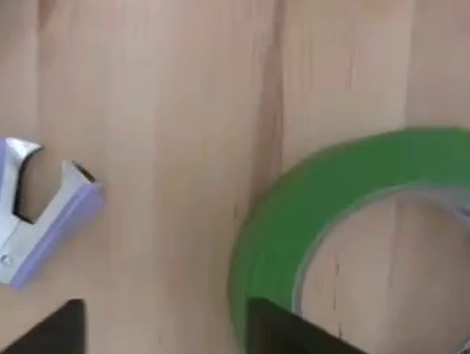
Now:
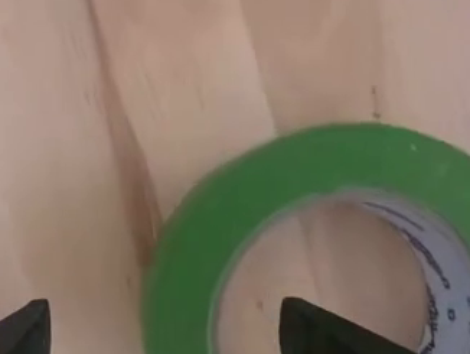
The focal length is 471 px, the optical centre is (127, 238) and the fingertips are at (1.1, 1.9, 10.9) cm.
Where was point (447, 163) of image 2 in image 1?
out of view
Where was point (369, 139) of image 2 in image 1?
out of view
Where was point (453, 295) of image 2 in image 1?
out of view
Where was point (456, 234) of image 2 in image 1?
out of view
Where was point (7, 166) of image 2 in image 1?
[168, 86]
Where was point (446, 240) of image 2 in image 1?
out of view
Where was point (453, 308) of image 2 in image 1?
out of view
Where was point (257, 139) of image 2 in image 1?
[384, 126]
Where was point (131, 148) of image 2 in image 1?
[276, 104]
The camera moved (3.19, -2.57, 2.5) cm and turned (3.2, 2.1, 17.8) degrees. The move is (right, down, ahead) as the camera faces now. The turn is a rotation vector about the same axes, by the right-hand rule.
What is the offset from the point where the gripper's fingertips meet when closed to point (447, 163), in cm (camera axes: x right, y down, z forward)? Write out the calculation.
Match in image 1: out of view, so can't triangulate
Depth ≈ 13.5 cm
Right of the camera = (x - centre x) · depth / focal length = (447 - 127) · 13.5 / 471 = 9.2 cm
Down from the camera = (y - centre y) · depth / focal length = (163 - 238) · 13.5 / 471 = -2.1 cm
Offset = (right, down, depth) - fingertips = (9.2, -2.1, 13.5) - (1.1, 1.9, 10.9) = (8.1, -4.0, 2.6) cm
Between the fingers? no
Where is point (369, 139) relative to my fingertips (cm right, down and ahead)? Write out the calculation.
Match in image 1: out of view, so can't triangulate
Depth ≈ 13.5 cm
Right of the camera = (x - centre x) · depth / focal length = (369 - 127) · 13.5 / 471 = 6.9 cm
Down from the camera = (y - centre y) · depth / focal length = (139 - 238) · 13.5 / 471 = -2.8 cm
Offset = (right, down, depth) - fingertips = (6.9, -2.8, 13.5) - (1.1, 1.9, 10.9) = (5.8, -4.7, 2.6) cm
Between the fingers? no
